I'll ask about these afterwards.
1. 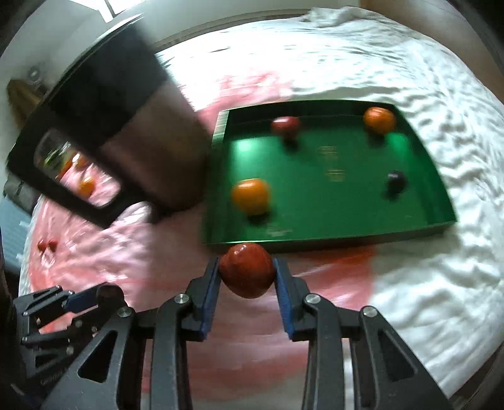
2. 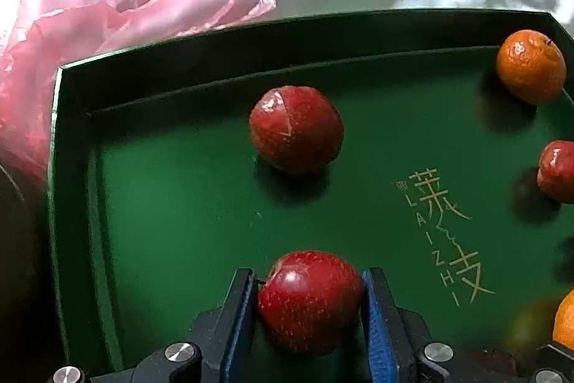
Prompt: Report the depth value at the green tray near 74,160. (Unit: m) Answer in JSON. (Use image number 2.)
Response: {"result_m": 0.136}

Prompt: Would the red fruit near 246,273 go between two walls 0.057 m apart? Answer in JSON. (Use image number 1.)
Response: {"result": true}

